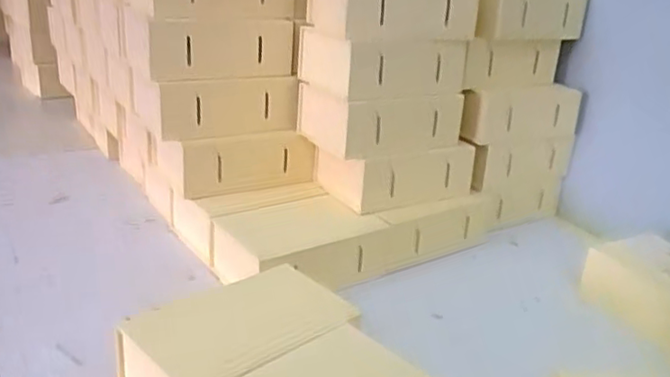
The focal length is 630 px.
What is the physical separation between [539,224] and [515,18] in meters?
0.270

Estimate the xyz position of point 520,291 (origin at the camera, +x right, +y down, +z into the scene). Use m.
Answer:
(0.197, 0.110, 0.663)

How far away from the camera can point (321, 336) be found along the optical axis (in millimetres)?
481

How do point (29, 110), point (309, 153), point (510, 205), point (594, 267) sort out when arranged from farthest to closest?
point (29, 110)
point (510, 205)
point (309, 153)
point (594, 267)

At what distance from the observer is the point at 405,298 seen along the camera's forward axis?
65.2cm

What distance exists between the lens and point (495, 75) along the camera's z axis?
755 mm

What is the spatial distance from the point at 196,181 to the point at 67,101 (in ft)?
2.003

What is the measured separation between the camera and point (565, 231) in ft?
2.657

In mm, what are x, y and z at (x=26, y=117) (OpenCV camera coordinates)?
(-559, -129, 1188)

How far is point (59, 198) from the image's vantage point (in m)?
0.813

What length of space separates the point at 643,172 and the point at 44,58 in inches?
39.17

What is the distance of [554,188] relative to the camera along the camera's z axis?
83.7cm

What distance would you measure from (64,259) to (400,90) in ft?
1.297

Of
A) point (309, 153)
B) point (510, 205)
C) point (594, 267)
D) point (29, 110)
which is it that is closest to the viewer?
point (594, 267)

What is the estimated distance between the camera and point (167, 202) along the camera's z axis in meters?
0.728

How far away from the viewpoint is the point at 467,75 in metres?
0.734

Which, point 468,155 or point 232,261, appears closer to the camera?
point 232,261

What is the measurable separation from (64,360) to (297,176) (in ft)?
1.043

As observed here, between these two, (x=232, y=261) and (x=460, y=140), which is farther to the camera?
(x=460, y=140)

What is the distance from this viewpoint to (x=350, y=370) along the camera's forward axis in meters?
0.453

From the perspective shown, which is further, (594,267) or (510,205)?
(510,205)

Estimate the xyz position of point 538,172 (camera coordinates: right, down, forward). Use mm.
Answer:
(264, -21, 808)

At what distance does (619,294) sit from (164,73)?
1.694ft
